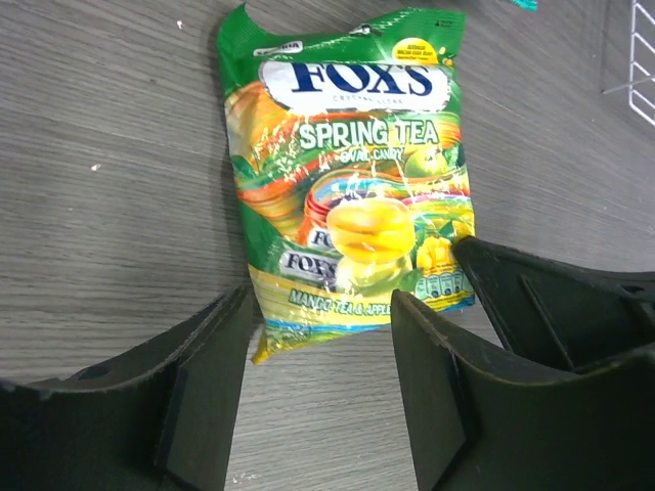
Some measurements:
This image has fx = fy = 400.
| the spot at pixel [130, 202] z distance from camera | 16.2 cm |
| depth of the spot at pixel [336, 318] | 18.4 cm |
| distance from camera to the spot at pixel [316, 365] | 21.5 cm |
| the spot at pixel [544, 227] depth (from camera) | 34.5 cm |
